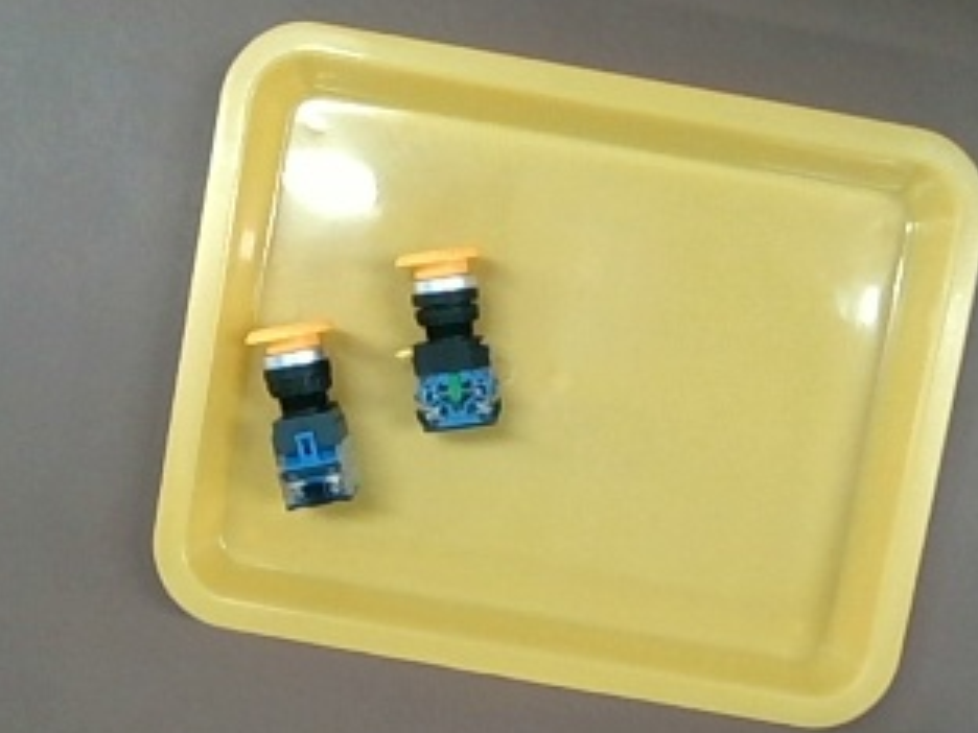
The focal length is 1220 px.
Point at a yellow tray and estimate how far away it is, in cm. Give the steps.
Location: (725, 283)
Edge pixels: (188, 311), (941, 441)
Apparent size = √((941 − 188)² + (441 − 311)²) = 764 px
True size ≈ 33.5 cm
Depth = focal length × true size / apparent size = 1220 × 33.5 / 764 = 53.5 cm
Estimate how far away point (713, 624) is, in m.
0.56
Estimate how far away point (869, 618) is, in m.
0.54
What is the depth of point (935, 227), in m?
0.53
